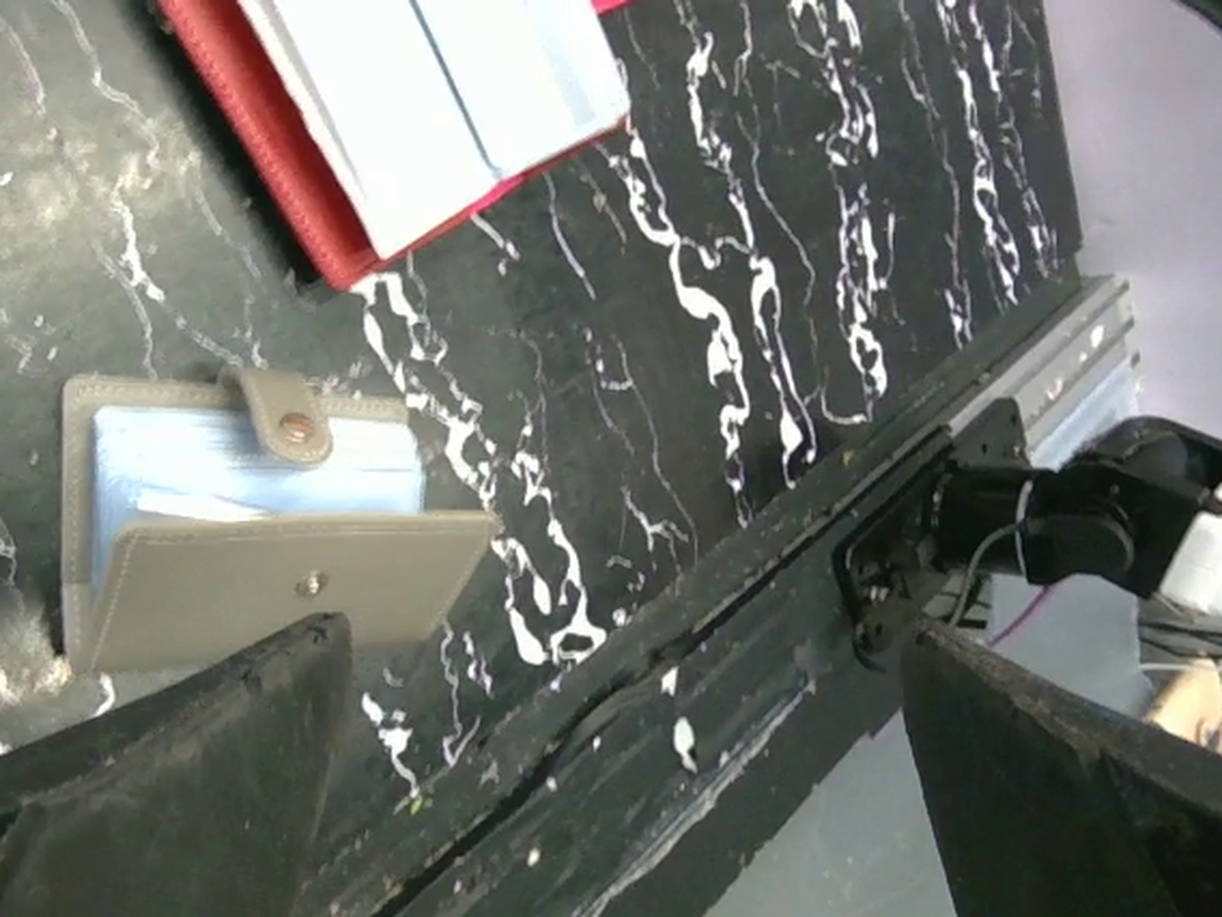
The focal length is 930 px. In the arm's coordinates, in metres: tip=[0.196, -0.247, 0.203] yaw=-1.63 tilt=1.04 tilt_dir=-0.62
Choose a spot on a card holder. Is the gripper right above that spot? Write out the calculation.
Card holder: pixel (201, 586)
Spot straight below the gripper: (293, 568)
Gap right in the image ≈ -0.021 m
Gap up in the image ≈ -0.003 m
Image right, in the arm's axes = (cos(yaw), sin(yaw)) = (cos(-1.63), sin(-1.63)) = (-0.059, -0.998)
Image up, in the arm's axes = (-sin(yaw), cos(yaw)) = (0.998, -0.059)
Move = gap right × image right + gap up × image up = -0.021 × (-0.059, -0.998) + (-0.003) × (0.998, -0.059) = (-0.002, 0.021) m
Target = tip + move = (0.196, -0.247) + (-0.002, 0.021) = (0.194, -0.226) m
Distance to move = √((-0.002)² + 0.021²) = 0.021 m
Lined up (within 0.02 m)? 0.021 ≥ 0.02, so no
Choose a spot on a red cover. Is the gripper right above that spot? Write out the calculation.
Red cover: pixel (328, 231)
Spot straight below the gripper: (293, 568)
Gap right in the image ≈ 0.029 m
Gap up in the image ≈ 0.100 m
Image right, in the arm's axes = (cos(yaw), sin(yaw)) = (cos(-1.63), sin(-1.63)) = (-0.059, -0.998)
Image up, in the arm's axes = (-sin(yaw), cos(yaw)) = (0.998, -0.059)
Move = gap right × image right + gap up × image up = 0.029 × (-0.059, -0.998) + 0.100 × (0.998, -0.059) = (0.098, -0.035) m
Target = tip + move = (0.196, -0.247) + (0.098, -0.035) = (0.294, -0.282) m
Distance to move = √(0.098² + (-0.035)²) = 0.104 m
Lined up (within 0.02 m)? 0.104 ≥ 0.02, so no
